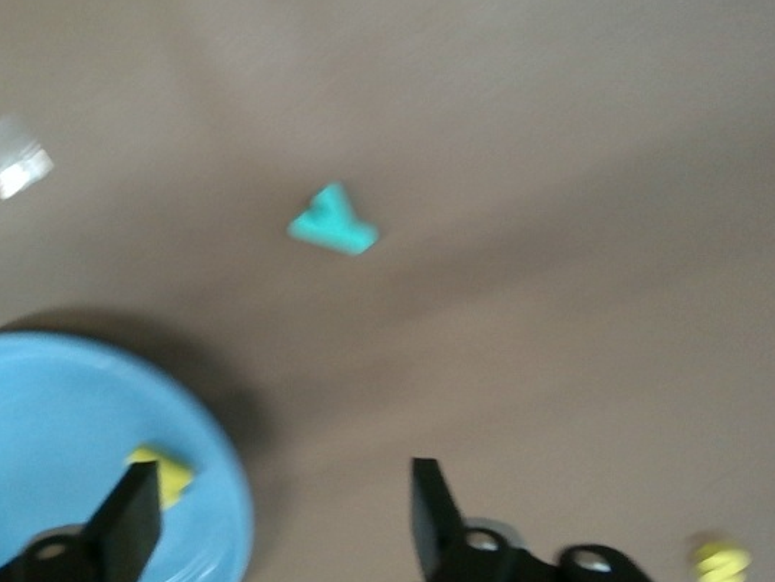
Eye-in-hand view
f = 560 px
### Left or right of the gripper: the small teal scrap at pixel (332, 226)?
My answer: right.

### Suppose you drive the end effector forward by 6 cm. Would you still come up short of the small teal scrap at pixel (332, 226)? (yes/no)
yes

